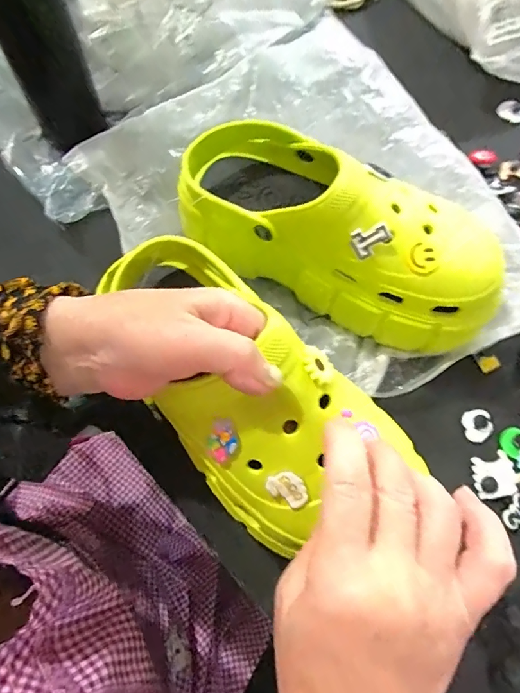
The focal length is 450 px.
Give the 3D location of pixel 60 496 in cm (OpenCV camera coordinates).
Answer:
(-22.6, 17.0, 50.6)

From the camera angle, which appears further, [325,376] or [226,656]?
[226,656]

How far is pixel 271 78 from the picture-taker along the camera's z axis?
0.41 m

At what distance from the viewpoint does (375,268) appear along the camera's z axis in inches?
11.87

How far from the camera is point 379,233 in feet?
0.94

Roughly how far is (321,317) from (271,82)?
0.23 metres

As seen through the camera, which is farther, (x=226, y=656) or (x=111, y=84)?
(x=226, y=656)

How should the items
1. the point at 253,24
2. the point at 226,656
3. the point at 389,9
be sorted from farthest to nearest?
the point at 389,9 > the point at 226,656 > the point at 253,24

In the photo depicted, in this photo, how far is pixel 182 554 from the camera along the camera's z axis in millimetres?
559

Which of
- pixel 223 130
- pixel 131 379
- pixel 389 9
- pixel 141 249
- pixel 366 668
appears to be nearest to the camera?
pixel 366 668

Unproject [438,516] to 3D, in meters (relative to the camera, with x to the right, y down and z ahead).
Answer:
(0.076, 0.073, 0.190)

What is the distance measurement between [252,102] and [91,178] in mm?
169

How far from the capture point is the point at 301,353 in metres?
0.24

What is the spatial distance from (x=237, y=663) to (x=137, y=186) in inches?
19.98

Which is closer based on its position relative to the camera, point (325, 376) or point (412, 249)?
point (325, 376)

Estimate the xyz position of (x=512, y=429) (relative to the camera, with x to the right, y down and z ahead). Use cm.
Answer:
(19.8, 6.5, 35.0)

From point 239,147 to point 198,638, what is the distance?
19.88 inches

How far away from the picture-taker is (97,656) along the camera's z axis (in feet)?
0.87

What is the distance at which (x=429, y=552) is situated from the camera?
184 mm

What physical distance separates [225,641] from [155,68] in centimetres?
61.5

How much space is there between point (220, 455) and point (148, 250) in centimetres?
13.8

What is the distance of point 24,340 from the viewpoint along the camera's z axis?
9.05 inches

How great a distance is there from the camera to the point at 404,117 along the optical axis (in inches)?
15.84
